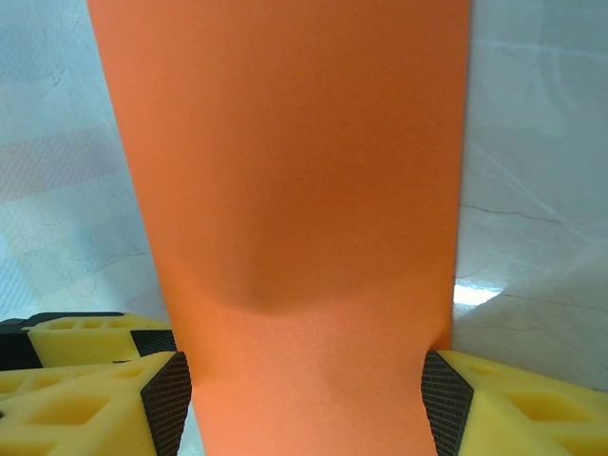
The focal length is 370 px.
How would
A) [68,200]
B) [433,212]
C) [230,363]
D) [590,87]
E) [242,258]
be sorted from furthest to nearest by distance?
[68,200] → [230,363] → [242,258] → [433,212] → [590,87]

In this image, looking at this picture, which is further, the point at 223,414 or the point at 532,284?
the point at 223,414

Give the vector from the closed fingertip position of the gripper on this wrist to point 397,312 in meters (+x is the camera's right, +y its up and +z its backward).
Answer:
(0.022, 0.015, 0.002)

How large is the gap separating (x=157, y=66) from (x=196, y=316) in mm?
82

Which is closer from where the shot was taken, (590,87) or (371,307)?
(590,87)

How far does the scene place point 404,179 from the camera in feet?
0.255

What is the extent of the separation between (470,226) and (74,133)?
0.549ft

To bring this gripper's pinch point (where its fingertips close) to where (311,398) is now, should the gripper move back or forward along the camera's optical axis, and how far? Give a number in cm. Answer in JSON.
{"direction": "forward", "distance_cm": 2.7}

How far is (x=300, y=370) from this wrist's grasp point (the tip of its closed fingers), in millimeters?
26

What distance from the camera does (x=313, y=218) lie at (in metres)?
0.092

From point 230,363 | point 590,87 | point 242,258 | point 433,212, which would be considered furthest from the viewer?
point 230,363

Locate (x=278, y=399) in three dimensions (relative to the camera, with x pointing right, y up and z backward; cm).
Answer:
(-0.7, -5.9, -12.9)

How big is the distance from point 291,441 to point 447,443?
0.243ft

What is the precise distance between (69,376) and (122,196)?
75mm

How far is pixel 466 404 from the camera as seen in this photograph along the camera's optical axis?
0.229 ft

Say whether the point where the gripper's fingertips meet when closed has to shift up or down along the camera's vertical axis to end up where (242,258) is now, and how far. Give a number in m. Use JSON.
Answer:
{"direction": "up", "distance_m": 0.026}

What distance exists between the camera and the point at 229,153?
0.097 meters

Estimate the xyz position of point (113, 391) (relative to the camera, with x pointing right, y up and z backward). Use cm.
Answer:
(-3.5, -3.0, -6.9)

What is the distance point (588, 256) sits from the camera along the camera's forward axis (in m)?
0.066

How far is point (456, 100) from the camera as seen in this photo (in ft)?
0.223

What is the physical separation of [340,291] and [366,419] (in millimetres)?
44

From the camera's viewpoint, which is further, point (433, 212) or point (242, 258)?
point (242, 258)

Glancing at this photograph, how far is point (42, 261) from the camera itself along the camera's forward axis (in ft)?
0.897

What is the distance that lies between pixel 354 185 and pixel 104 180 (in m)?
0.130

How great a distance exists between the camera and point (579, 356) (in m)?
0.073

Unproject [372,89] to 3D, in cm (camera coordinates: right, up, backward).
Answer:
(1.4, 2.8, -7.3)

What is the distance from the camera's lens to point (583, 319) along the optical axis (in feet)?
0.231
